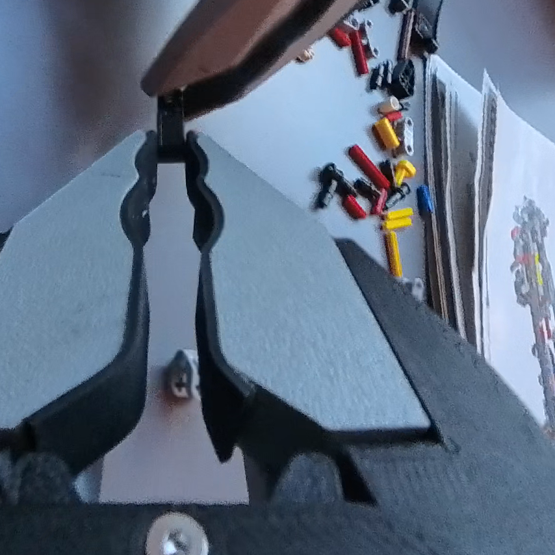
Looking at this photo, what's the depth of the surface at (434, 204)? I need it in cm. Use a full sentence.

The camera's distance to the surface at (434, 204) comes out to 32.1 cm.

need distance the surface at (451, 359) to the surface at (475, 242)
I need it in cm. Answer in a sentence.

The straight-line distance between the surface at (451, 359) and the surface at (475, 242) is 23.8 cm.

how far is it the surface at (311, 275) to the surface at (290, 8)
I need it in cm. Answer in a sentence.

The direct distance between the surface at (311, 275) and the surface at (290, 8) works out to 8.6 cm.

From the camera, how far is the surface at (311, 275)? I need it in cm. Answer in a sentence.

The range from the camera to the surface at (311, 275) is 9.1 cm.

